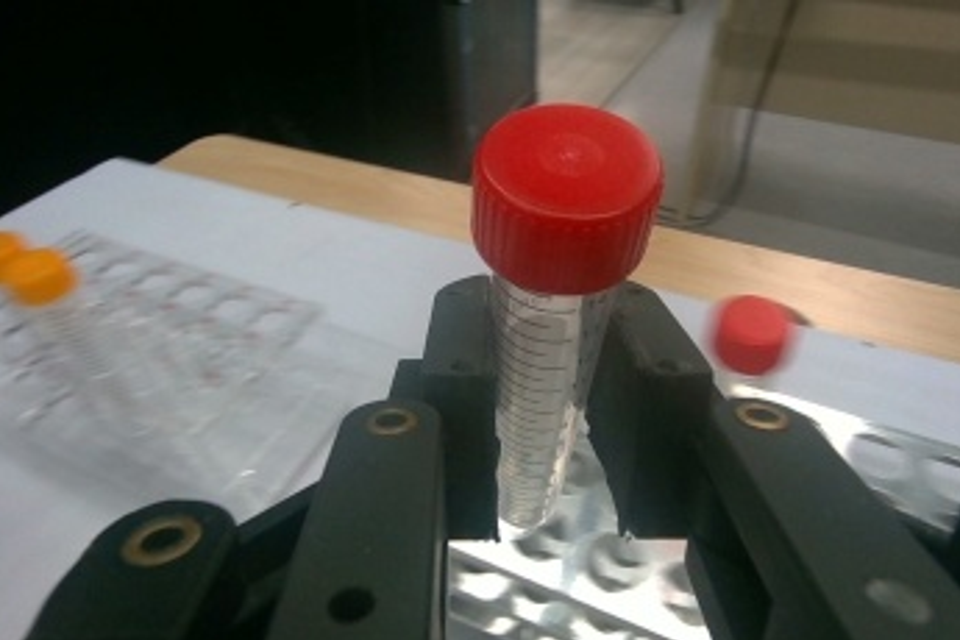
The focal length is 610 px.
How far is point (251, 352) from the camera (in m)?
0.250
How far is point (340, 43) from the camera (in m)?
1.307
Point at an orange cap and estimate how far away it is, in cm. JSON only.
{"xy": [37, 274], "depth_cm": 20.8}
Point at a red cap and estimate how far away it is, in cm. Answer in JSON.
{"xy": [566, 160], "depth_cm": 6.1}
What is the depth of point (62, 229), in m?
0.450
